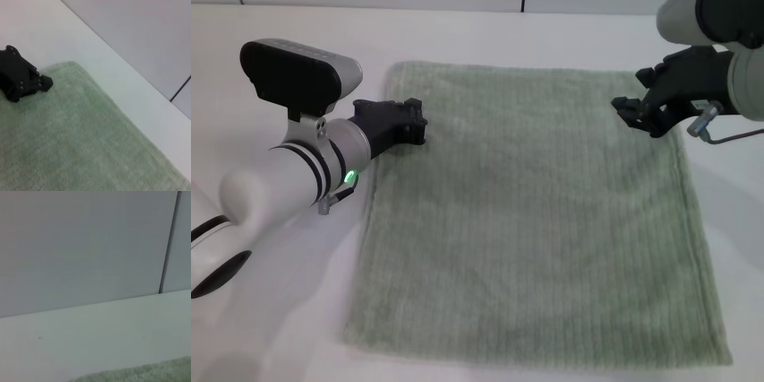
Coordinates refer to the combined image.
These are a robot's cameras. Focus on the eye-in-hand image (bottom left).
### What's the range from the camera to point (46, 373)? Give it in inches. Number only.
11.0

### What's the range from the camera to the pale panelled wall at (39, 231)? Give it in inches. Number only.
12.6

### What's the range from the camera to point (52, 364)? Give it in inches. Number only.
11.4

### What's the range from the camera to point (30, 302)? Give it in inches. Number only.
14.0

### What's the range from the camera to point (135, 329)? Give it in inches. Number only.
13.5

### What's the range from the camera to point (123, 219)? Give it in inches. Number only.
13.6

